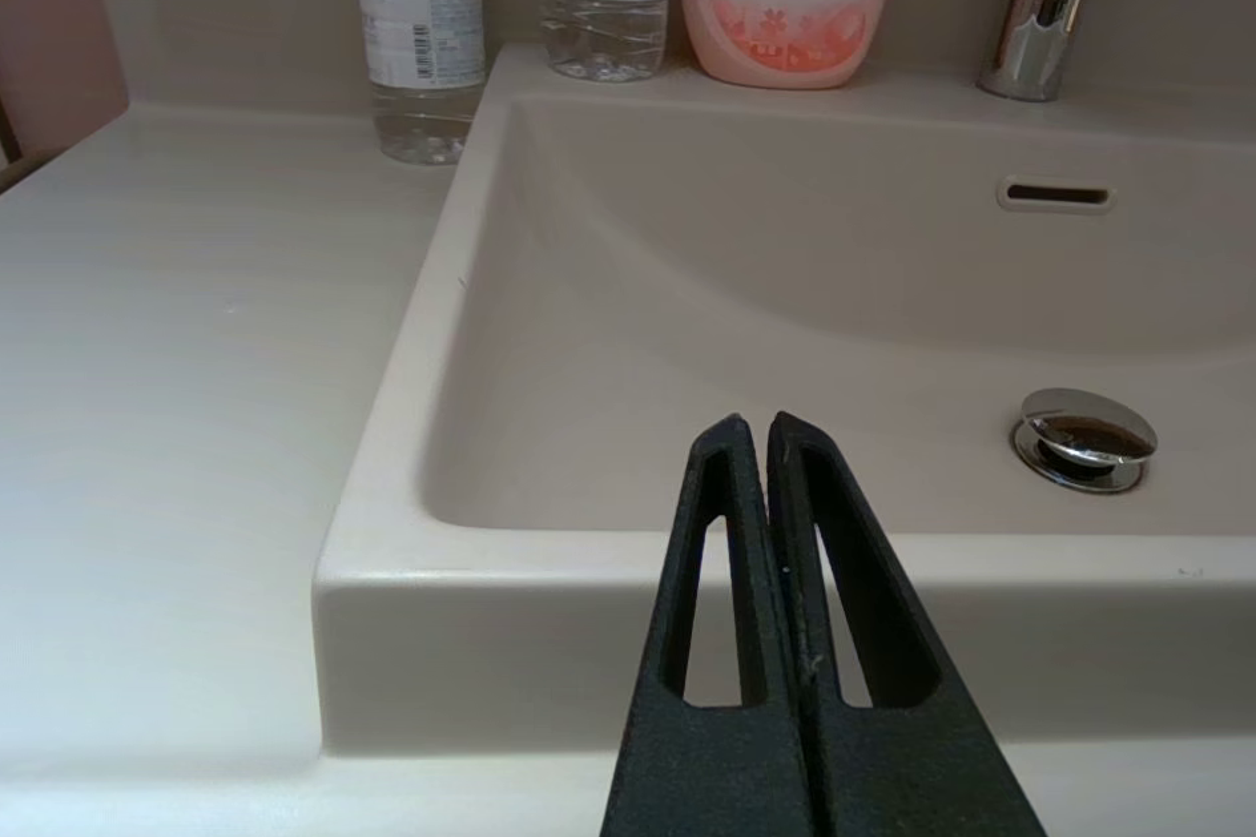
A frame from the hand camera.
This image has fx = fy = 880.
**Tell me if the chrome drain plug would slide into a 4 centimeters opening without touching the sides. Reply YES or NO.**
NO

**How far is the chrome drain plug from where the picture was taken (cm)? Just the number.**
41

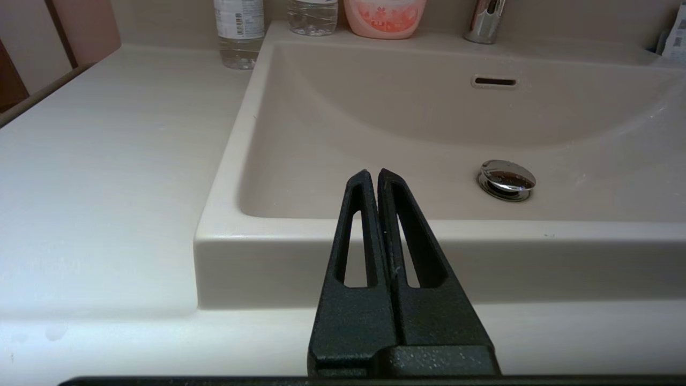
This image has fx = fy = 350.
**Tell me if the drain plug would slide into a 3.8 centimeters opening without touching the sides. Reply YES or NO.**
NO

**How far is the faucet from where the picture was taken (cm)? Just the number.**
48

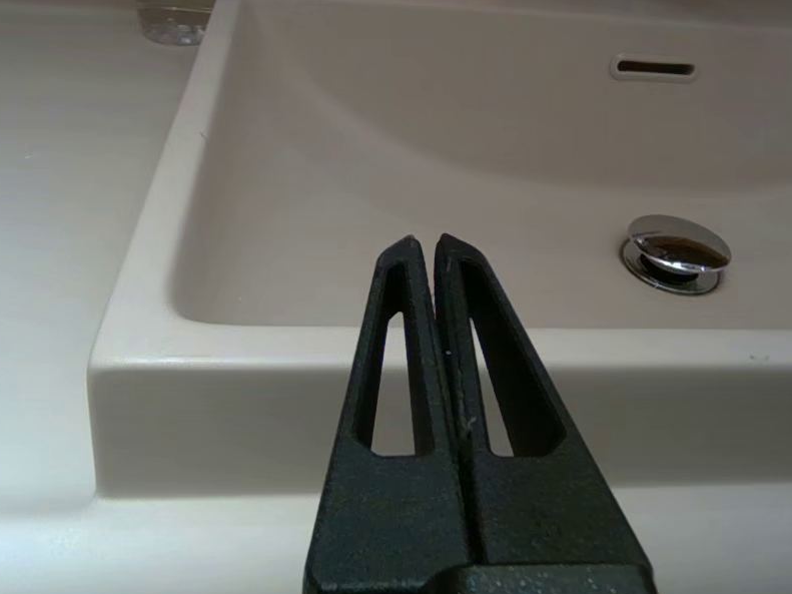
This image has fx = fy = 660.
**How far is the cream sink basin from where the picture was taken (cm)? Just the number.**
45

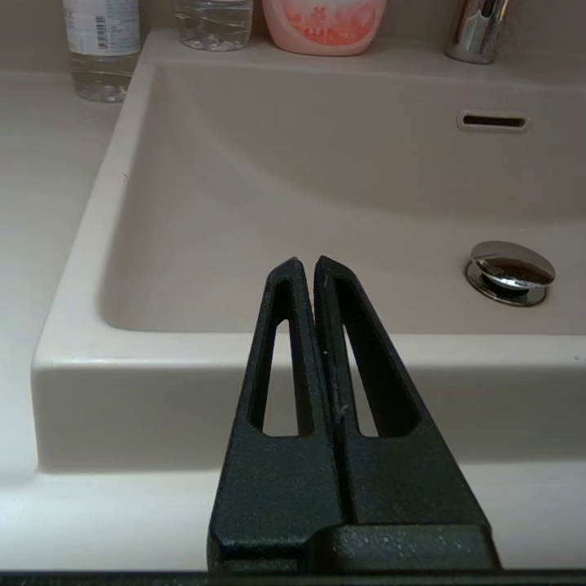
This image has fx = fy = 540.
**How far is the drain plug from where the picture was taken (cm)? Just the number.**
41

